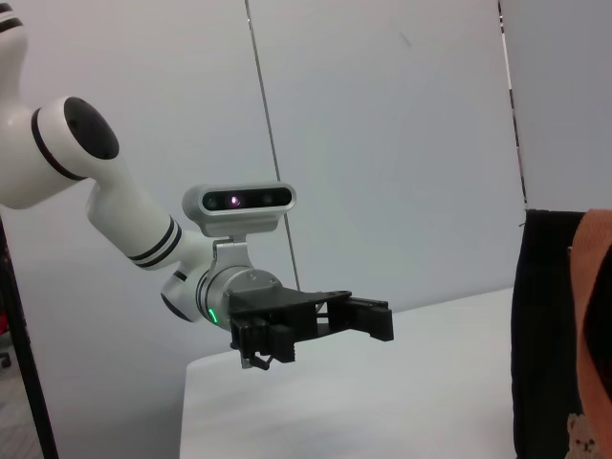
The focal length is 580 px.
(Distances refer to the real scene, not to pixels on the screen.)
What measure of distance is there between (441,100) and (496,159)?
14.2cm

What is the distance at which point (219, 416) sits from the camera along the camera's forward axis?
73.8cm

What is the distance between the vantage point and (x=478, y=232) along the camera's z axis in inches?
40.21

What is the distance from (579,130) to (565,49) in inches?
5.31

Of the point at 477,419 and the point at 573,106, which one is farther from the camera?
the point at 573,106

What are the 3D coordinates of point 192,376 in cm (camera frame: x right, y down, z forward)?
(-18.2, 22.1, 88.5)

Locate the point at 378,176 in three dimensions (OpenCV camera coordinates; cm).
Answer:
(11.0, -9.1, 96.7)

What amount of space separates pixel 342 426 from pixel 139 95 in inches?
22.25

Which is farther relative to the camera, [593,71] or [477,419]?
[593,71]

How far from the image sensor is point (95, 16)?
2.816 ft

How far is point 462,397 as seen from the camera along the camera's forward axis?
2.258ft

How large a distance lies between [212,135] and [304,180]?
162 millimetres

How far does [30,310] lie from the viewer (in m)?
0.878

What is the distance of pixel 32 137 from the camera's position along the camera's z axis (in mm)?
506

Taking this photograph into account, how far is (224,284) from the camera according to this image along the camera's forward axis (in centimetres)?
56.5

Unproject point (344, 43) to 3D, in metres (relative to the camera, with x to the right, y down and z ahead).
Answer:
(0.051, -0.298, 0.923)

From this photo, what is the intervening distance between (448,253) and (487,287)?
0.327 ft

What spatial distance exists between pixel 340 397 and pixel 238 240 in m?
0.269

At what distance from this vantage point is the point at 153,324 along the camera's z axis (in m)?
0.917

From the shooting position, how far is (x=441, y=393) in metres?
0.704
